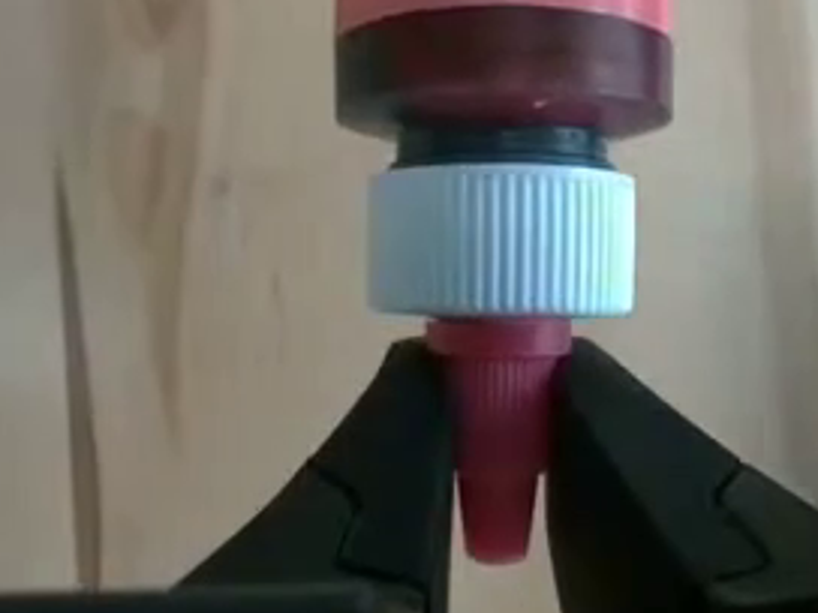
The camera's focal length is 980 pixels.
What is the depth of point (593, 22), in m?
0.090
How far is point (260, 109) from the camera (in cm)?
15.0
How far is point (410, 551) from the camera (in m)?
0.063
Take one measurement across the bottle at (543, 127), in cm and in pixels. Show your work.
Actual size ≈ 3.1 cm
Edges: (350, 127), (657, 127)
Size in pixels = 657 - 350 = 307 px
